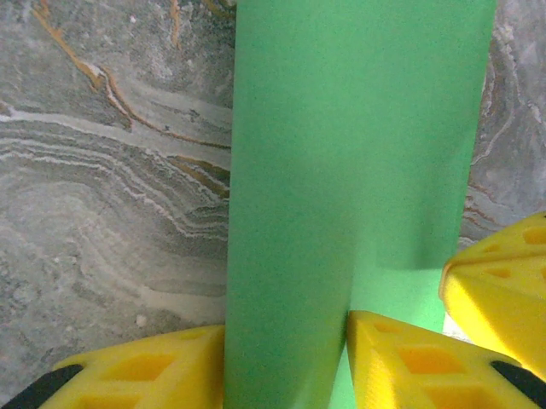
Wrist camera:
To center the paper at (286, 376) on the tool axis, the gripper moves 1 mm to the right and 1 mm down.
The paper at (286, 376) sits 81 mm from the camera.
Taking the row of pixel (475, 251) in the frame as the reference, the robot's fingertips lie below it.
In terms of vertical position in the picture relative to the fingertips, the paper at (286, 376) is further down.
